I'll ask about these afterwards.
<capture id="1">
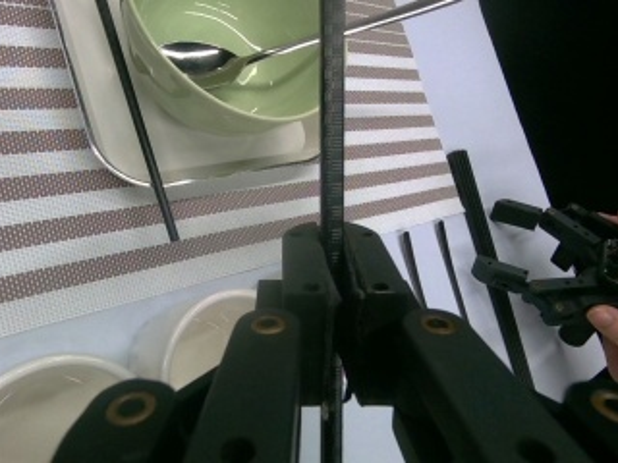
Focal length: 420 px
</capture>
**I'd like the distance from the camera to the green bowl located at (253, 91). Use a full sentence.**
The distance from the camera to the green bowl located at (253, 91) is 0.262 m.

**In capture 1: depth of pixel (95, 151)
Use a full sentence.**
Pixel (95, 151) sits 0.192 m from the camera.

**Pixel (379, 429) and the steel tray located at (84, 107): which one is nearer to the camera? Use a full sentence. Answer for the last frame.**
Between pixel (379, 429) and the steel tray located at (84, 107), the one closer to the camera is the steel tray located at (84, 107).

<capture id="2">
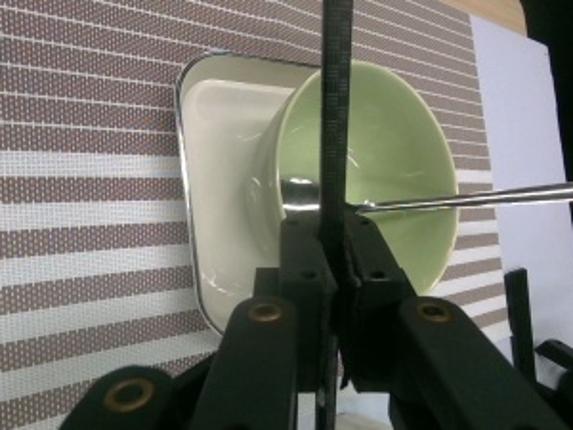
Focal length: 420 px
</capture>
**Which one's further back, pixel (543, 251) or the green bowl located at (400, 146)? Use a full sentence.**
Of pixel (543, 251) and the green bowl located at (400, 146), the camera is farther from pixel (543, 251).

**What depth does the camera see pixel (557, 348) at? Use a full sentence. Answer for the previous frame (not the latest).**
The camera is separated from pixel (557, 348) by 0.423 m.

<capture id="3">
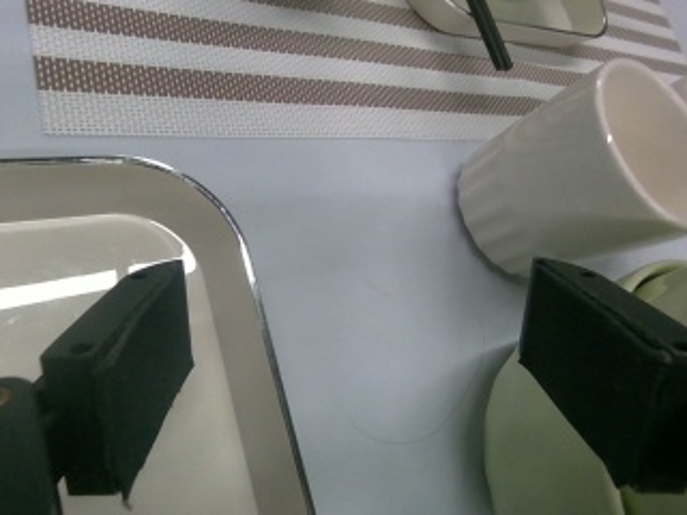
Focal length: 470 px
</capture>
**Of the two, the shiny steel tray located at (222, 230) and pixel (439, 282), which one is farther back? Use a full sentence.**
Of the pair the shiny steel tray located at (222, 230) and pixel (439, 282), the one farther out is pixel (439, 282).

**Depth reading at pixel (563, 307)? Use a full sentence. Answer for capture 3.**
Relative to the camera, pixel (563, 307) sits at a depth of 0.088 m.

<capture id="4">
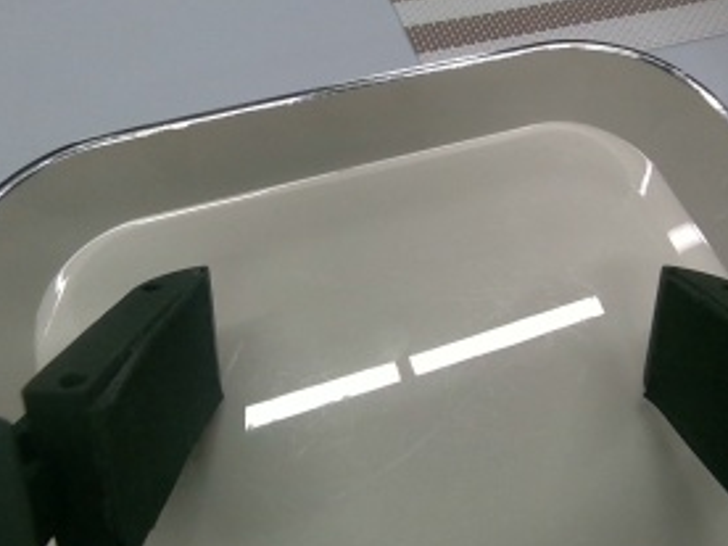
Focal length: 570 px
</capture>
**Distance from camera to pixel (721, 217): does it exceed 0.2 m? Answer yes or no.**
No

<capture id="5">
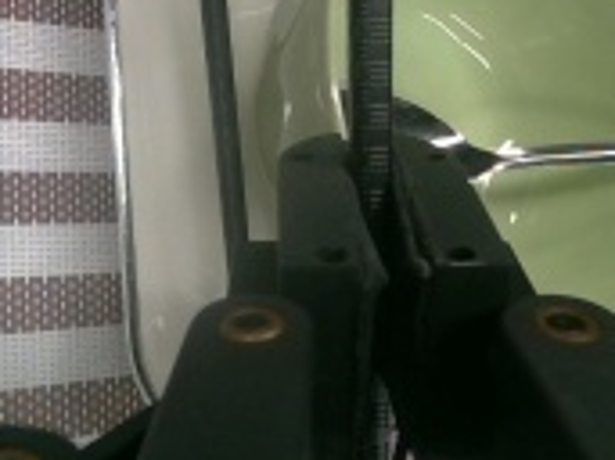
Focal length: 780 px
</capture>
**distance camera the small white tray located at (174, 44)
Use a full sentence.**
From where the picture was taken, the small white tray located at (174, 44) is about 0.184 m away.

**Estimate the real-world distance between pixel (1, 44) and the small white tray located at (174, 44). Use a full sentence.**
Between pixel (1, 44) and the small white tray located at (174, 44), the distance is 0.040 m.

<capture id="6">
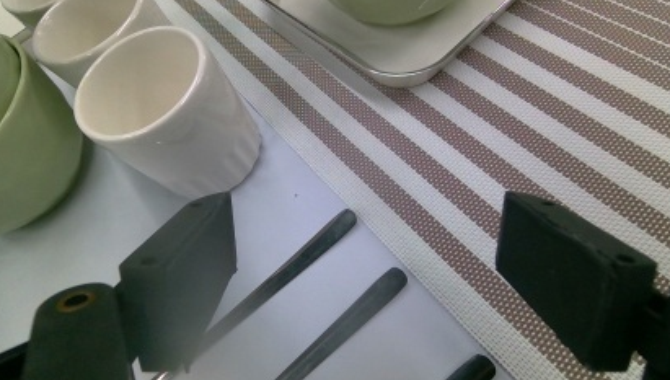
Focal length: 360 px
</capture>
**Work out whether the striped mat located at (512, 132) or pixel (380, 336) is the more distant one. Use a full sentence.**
Between pixel (380, 336) and the striped mat located at (512, 132), the one that lies farther from the camera is the striped mat located at (512, 132).

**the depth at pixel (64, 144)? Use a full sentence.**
The distance from the camera to pixel (64, 144) is 0.199 m.

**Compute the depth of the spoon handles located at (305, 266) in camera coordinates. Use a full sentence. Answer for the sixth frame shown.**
The camera sees the spoon handles located at (305, 266) at a depth of 0.171 m.

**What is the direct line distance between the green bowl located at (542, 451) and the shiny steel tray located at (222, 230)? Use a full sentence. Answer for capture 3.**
The direct distance between the green bowl located at (542, 451) and the shiny steel tray located at (222, 230) works out to 0.102 m.

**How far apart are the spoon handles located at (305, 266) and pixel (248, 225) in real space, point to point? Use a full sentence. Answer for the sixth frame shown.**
From the spoon handles located at (305, 266) to pixel (248, 225) it is 0.039 m.

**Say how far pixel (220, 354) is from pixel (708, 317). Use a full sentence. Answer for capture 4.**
Pixel (220, 354) and pixel (708, 317) are 0.080 m apart.

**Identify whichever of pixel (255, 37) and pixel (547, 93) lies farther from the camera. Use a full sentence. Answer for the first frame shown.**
Between pixel (255, 37) and pixel (547, 93), the greater distance from the camera belongs to pixel (547, 93).

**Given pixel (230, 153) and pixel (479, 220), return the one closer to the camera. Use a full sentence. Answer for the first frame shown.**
Pixel (230, 153) and pixel (479, 220) differ in depth, and the closer of them is pixel (230, 153).

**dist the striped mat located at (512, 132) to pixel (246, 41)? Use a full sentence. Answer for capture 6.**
The Euclidean distance from the striped mat located at (512, 132) to pixel (246, 41) measures 0.181 m.

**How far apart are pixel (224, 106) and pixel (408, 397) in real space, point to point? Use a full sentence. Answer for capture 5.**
As the crow flies, pixel (224, 106) to pixel (408, 397) is 0.098 m.

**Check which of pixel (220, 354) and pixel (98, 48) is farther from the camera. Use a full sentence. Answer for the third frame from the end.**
As for pixel (220, 354) and pixel (98, 48), the farther away is pixel (98, 48).

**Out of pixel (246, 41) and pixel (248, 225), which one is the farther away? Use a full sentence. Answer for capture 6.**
Between pixel (246, 41) and pixel (248, 225), the greater distance from the camera belongs to pixel (246, 41).

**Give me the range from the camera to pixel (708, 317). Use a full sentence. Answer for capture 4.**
Looking through the camera, pixel (708, 317) is about 0.080 m away.

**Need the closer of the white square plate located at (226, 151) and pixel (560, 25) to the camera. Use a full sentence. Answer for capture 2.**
Of pixel (560, 25) and the white square plate located at (226, 151), the one nearer the lens is the white square plate located at (226, 151).

